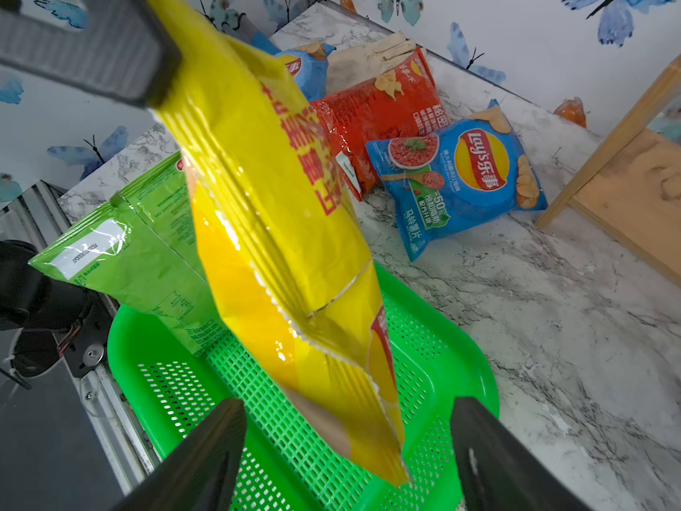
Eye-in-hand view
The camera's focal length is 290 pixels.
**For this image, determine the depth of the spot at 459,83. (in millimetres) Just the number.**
533

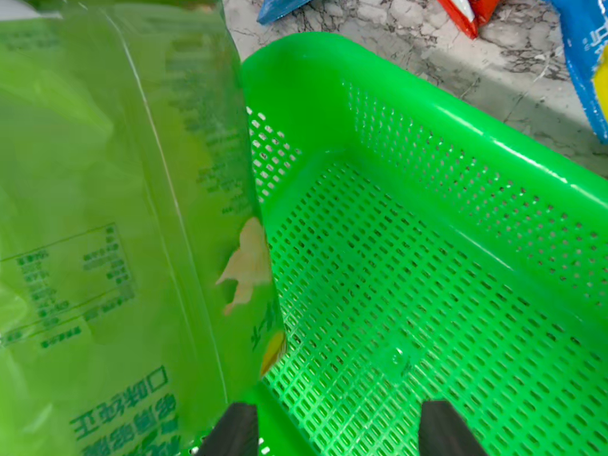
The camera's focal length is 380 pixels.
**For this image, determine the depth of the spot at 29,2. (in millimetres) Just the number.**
121

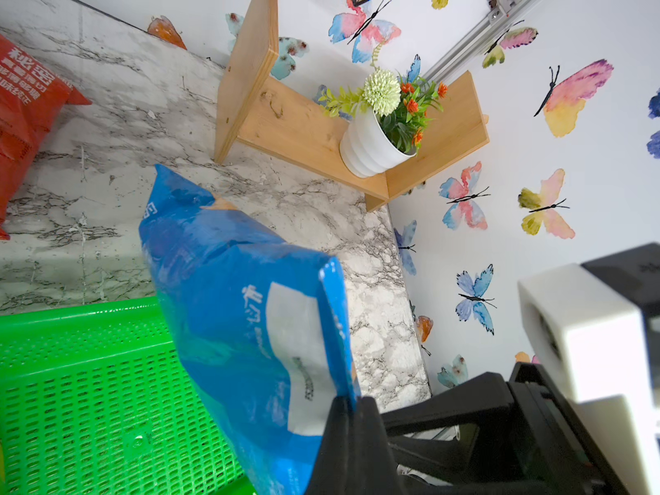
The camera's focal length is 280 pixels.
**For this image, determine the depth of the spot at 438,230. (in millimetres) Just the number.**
694

